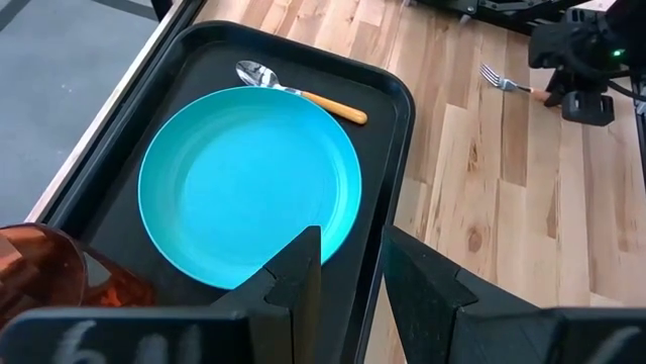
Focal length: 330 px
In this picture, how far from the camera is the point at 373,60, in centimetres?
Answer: It's about 52cm away.
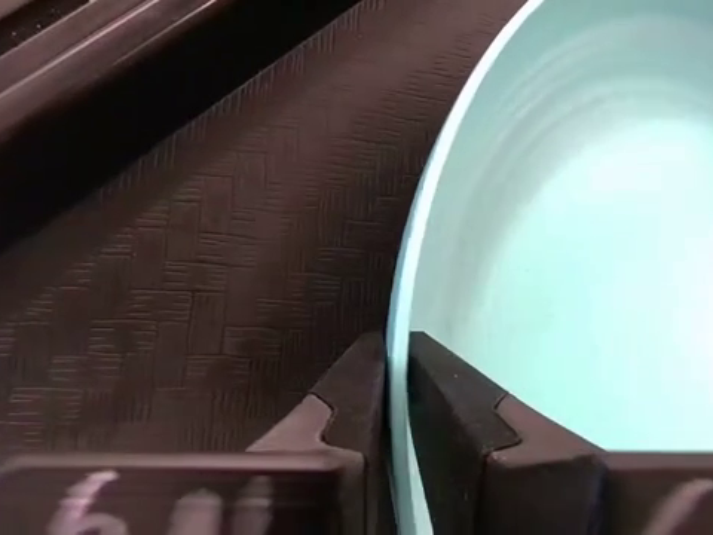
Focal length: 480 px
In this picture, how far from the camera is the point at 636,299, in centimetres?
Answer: It's about 15cm away.
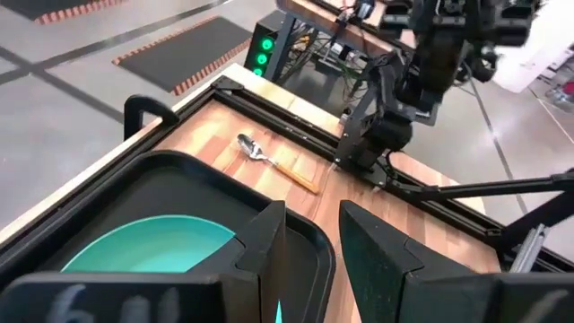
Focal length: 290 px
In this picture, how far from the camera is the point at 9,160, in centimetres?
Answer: It's about 127cm away.
